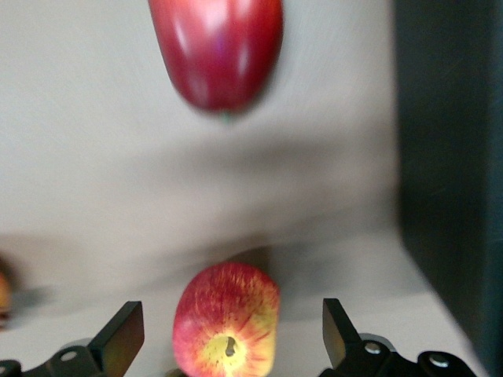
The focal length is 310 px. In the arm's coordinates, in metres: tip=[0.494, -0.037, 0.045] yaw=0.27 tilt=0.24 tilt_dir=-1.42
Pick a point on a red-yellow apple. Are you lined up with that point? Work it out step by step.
Red-yellow apple: at (225, 317)
Where the gripper would land: (237, 285)
Error right in the image ≈ -0.006 m
Error up in the image ≈ -0.011 m
Image right, in the arm's axes = (cos(yaw), sin(yaw)) = (cos(0.27), sin(0.27)) = (0.964, 0.267)
Image up, in the arm's axes = (-sin(yaw), cos(yaw)) = (-0.267, 0.964)
Move = error right · image right + error up · image up = -0.006 · (0.964, 0.267) + (-0.011) · (-0.267, 0.964) = (-0.003, -0.012) m
New position = tip + move = (0.494, -0.037) + (-0.003, -0.012) = (0.491, -0.049) m
Length of the move = √((-0.003)² + (-0.012)²) = 0.012 m
Lined up (within 0.02 m)? 0.012 < 0.02, so yes
